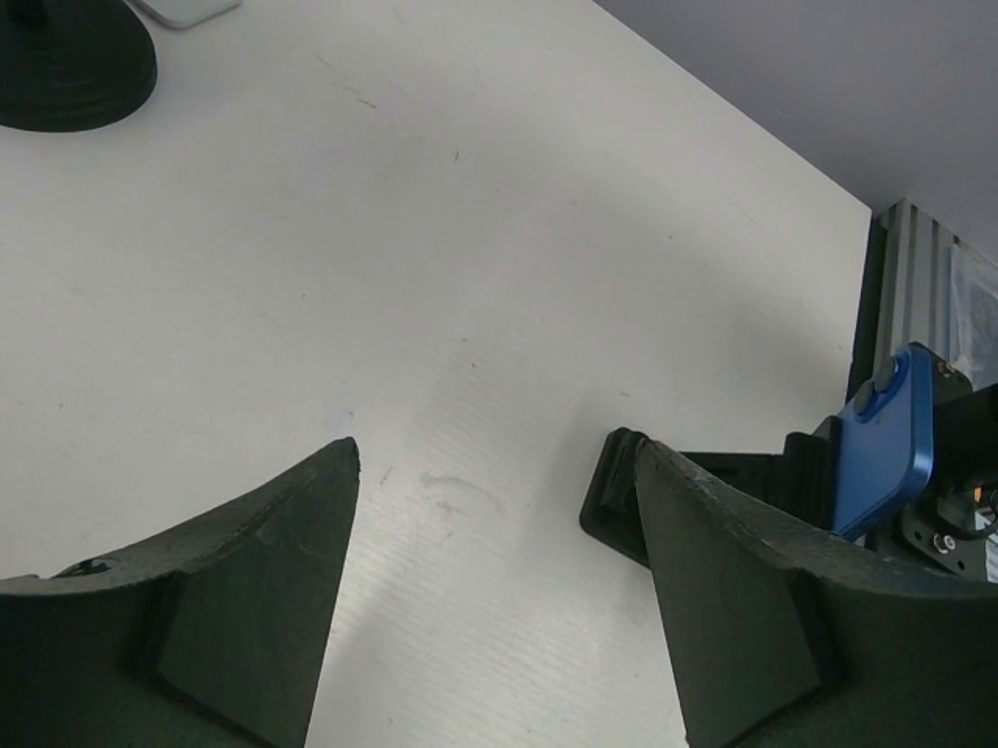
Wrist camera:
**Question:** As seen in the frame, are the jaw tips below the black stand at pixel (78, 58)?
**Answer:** Yes.

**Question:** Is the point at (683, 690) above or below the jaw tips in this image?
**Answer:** Below.

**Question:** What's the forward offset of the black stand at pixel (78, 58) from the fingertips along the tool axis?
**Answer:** ~26 cm.

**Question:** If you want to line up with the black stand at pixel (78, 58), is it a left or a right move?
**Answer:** Left.

